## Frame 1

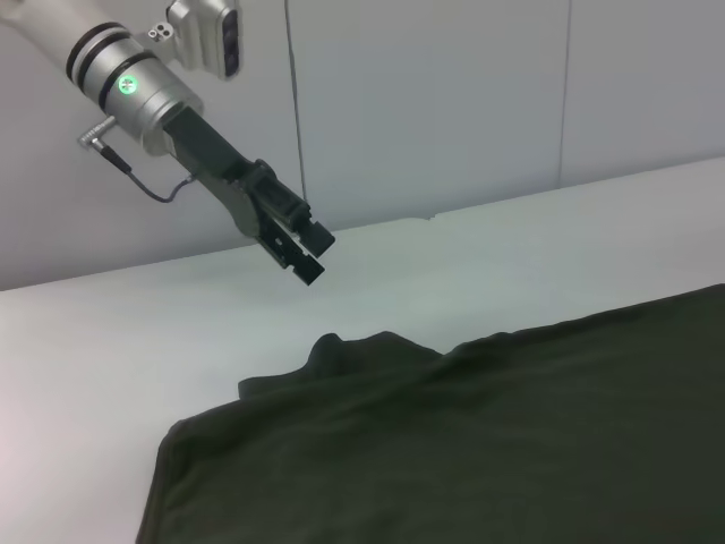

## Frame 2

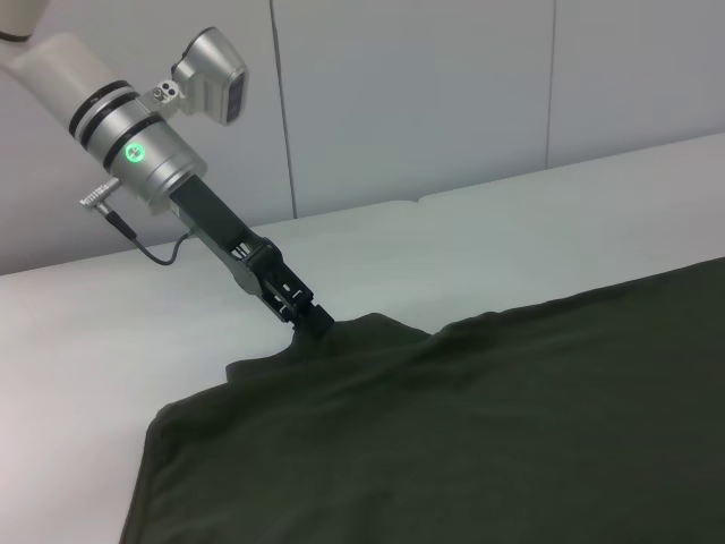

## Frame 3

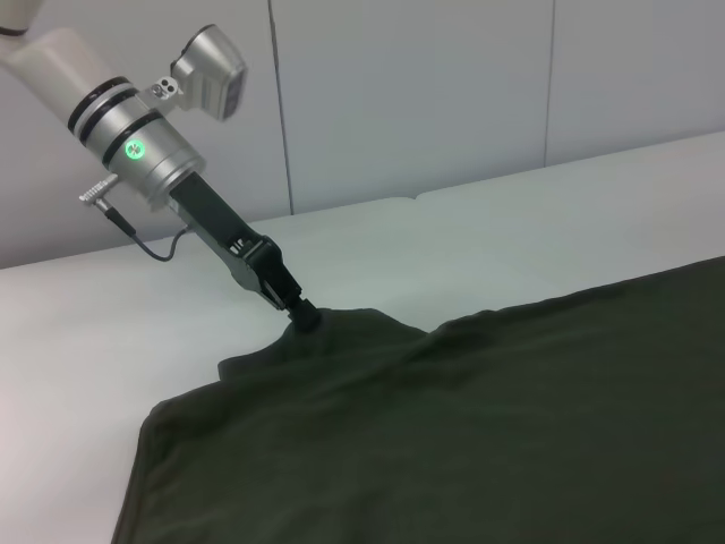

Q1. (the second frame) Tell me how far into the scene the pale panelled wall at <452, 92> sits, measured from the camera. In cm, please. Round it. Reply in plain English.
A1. 90 centimetres or so.

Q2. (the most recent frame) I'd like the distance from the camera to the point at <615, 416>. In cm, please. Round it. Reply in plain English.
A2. It's 45 centimetres away.

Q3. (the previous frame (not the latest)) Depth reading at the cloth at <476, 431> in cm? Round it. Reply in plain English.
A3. The cloth at <476, 431> sits about 45 centimetres away.

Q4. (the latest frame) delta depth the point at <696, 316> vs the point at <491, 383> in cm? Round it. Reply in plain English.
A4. The point at <696, 316> is farther by 8 centimetres.

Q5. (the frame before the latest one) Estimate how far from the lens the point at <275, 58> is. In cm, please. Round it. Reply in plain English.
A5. Approximately 81 centimetres.

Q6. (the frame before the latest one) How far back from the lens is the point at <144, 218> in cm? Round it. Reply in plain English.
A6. About 83 centimetres from the camera.

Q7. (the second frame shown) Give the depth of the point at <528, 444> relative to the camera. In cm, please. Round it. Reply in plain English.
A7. About 43 centimetres from the camera.

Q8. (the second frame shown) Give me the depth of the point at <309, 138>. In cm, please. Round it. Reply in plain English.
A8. That's 86 centimetres.

